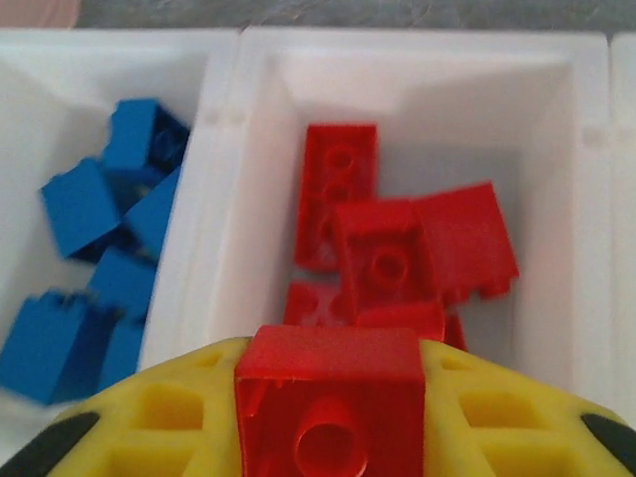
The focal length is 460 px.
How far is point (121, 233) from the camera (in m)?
0.206
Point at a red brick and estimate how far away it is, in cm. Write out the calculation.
Position in the image: (330, 390)
Edges: (236, 400), (425, 400)
Apparent size = 425 - 236 = 189 px
Physical size ≈ 2.9 cm
Depth = focal length · physical size / apparent size = 460 · 2.9 / 189 = 7.1 cm
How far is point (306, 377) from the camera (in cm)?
7.0
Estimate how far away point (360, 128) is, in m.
0.201
